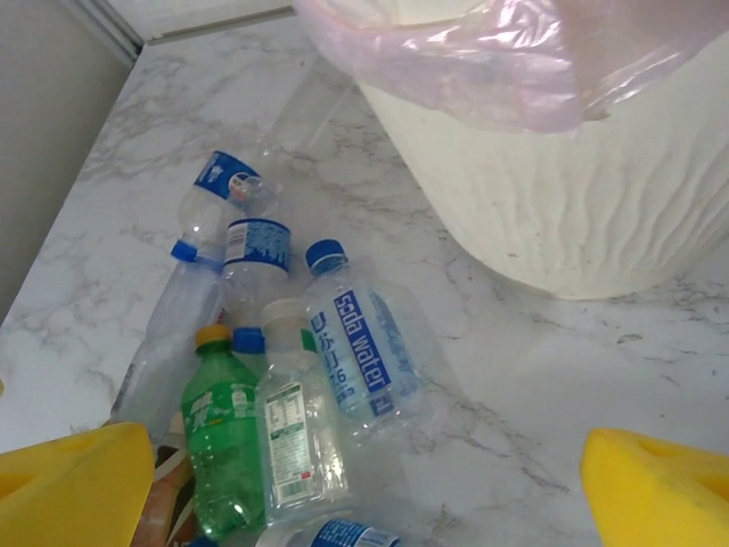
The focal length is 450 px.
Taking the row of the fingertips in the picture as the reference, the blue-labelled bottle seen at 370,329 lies above it.
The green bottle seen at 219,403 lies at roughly 0.327 m from the camera.
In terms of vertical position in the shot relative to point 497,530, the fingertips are further up.
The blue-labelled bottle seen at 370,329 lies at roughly 0.307 m from the camera.
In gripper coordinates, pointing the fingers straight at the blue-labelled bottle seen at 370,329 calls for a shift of 0.002 m right and 0.089 m down.
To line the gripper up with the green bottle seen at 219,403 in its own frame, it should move 0.109 m left and 0.149 m down.
